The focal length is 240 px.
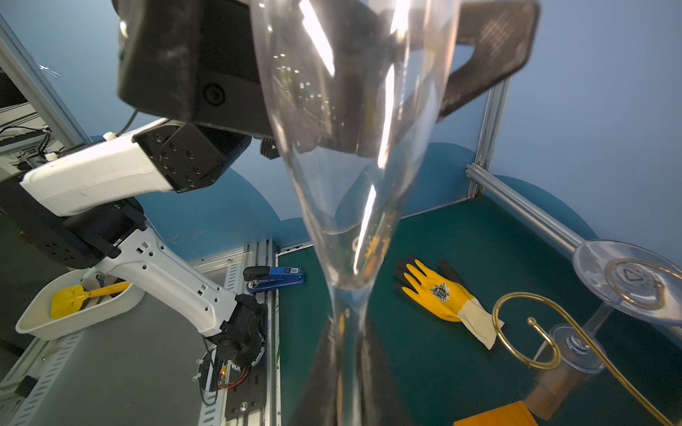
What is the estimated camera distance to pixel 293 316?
577mm

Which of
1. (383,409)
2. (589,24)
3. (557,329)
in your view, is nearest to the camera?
(383,409)

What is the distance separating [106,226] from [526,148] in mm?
875

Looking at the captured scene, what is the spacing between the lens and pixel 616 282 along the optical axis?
0.194m

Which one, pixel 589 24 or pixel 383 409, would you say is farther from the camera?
pixel 589 24

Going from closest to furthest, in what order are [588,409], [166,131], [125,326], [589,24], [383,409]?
1. [383,409]
2. [166,131]
3. [588,409]
4. [589,24]
5. [125,326]

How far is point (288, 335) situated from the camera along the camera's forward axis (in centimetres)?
54.4

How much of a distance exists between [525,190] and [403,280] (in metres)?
0.428

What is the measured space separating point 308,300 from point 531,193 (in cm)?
65.8

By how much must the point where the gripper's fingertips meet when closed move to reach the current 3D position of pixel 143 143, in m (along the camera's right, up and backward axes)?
(-0.171, 0.095, -0.110)

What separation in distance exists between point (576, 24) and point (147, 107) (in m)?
0.736

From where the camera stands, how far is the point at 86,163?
0.738 ft

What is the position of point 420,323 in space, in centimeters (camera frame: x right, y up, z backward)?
(17.3, -25.4, -52.3)

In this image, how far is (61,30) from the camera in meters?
0.429

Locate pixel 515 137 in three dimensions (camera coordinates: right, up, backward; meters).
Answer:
(0.485, 0.160, -0.667)

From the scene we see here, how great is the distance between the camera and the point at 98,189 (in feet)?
0.784

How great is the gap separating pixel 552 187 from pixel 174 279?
2.716 feet

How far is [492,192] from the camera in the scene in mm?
728

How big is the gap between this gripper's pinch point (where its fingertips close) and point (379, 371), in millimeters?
30

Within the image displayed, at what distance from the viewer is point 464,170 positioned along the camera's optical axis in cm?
79.6

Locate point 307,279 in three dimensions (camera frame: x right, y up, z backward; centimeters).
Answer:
(-9.5, -20.4, -65.5)

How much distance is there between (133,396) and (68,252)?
0.388m

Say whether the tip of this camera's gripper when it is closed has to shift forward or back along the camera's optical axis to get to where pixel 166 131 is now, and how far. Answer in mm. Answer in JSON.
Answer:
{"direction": "forward", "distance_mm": 99}

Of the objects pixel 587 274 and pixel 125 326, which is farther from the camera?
pixel 125 326

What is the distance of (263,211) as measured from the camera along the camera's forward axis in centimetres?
71.3

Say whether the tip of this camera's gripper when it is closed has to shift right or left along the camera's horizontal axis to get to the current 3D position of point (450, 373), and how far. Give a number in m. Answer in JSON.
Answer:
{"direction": "right", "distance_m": 0.203}
